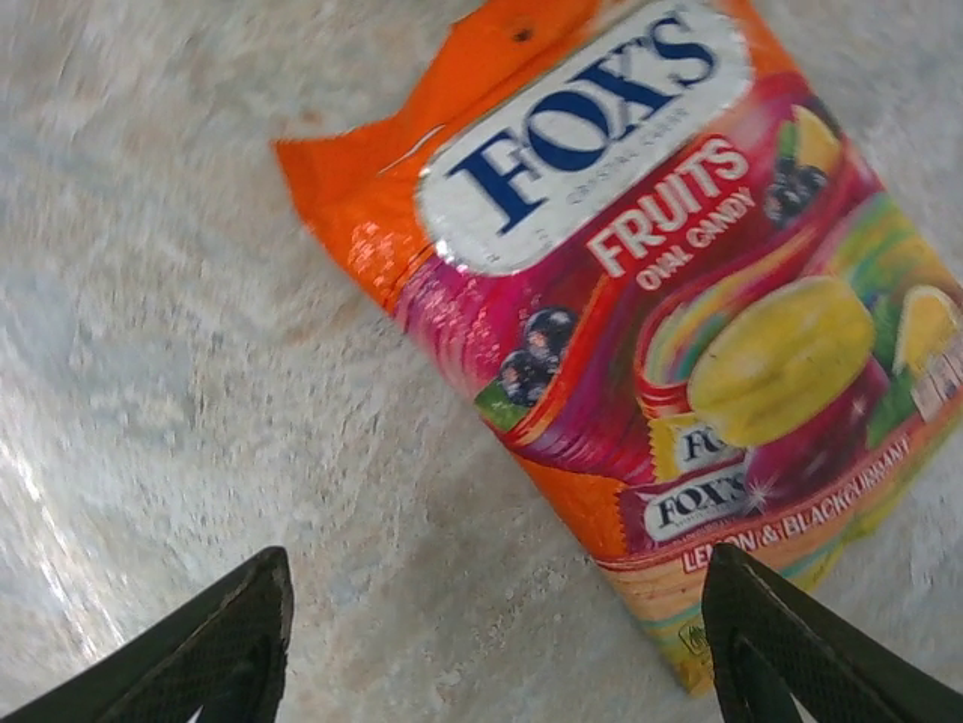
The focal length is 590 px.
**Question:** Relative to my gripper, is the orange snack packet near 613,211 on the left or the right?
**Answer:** right

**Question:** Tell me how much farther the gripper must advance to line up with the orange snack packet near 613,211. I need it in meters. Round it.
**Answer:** 0.07 metres

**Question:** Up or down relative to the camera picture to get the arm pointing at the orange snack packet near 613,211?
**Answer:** up

